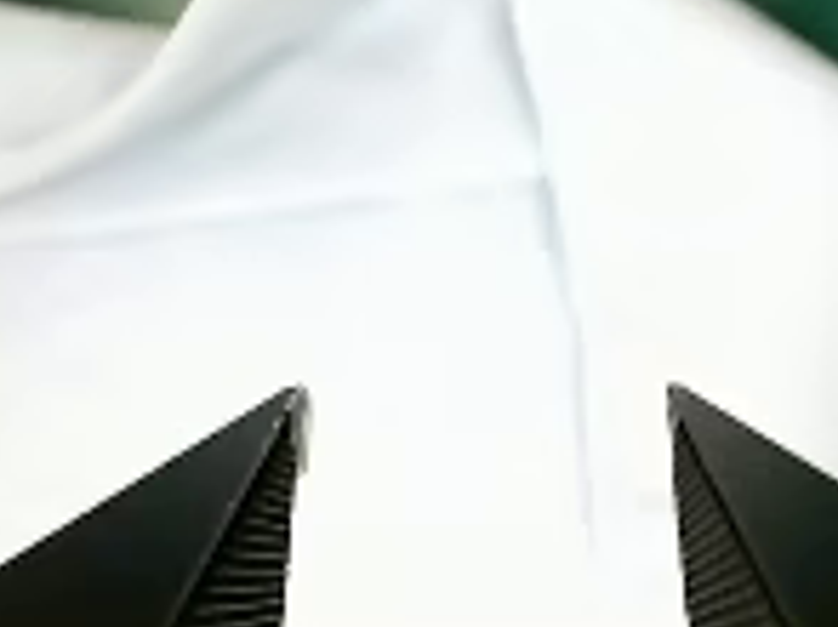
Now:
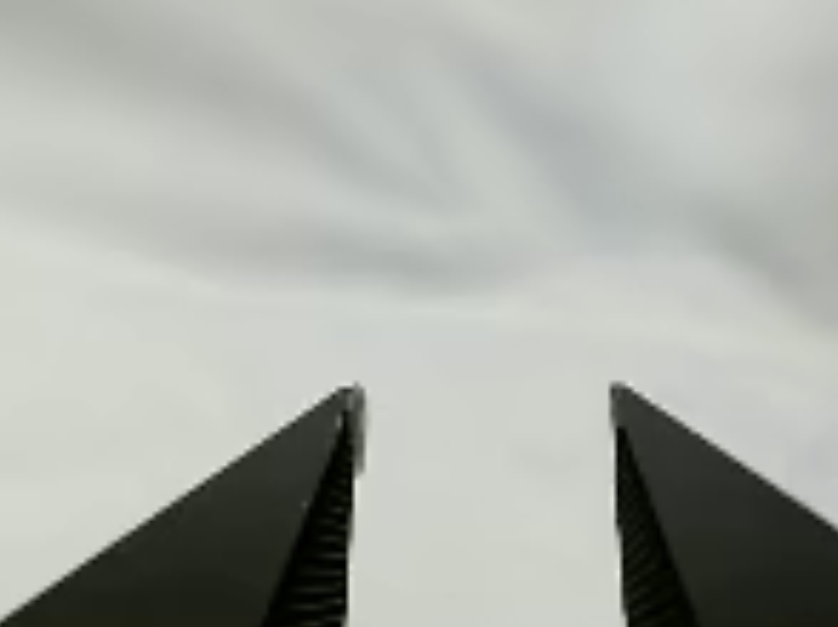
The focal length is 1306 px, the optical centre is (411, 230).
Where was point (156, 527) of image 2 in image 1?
on the gripper
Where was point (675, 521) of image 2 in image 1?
on the gripper
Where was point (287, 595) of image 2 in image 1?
on the gripper
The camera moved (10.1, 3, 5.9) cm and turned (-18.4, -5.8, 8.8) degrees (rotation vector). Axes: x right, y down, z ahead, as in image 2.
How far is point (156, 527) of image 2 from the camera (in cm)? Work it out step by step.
Match in image 1: it moves with the camera, so can't triangulate
Depth ~ 12.3 cm
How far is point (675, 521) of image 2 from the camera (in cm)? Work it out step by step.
Match in image 1: it moves with the camera, so can't triangulate
Depth ~ 14.4 cm
